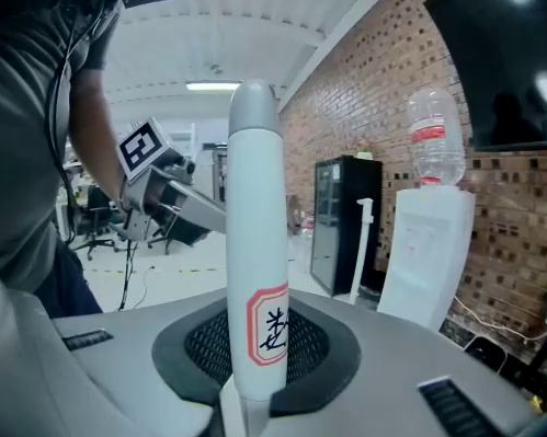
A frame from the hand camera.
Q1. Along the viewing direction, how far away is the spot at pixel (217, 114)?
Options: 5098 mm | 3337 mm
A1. 3337 mm

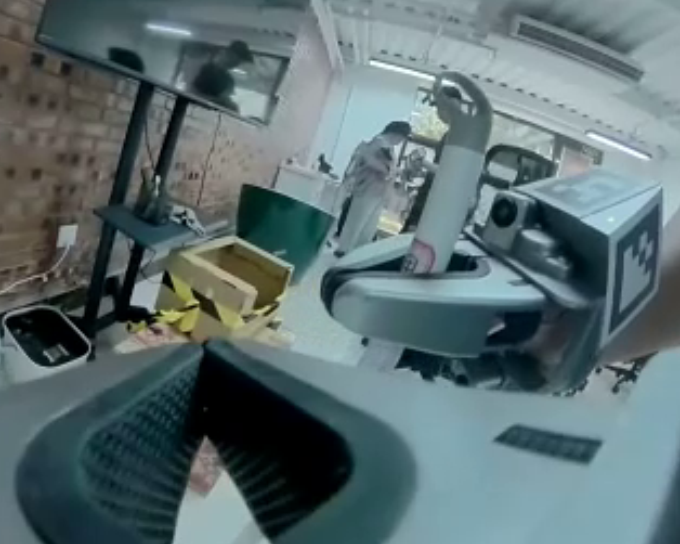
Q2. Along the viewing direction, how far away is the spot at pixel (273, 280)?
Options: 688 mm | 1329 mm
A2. 1329 mm

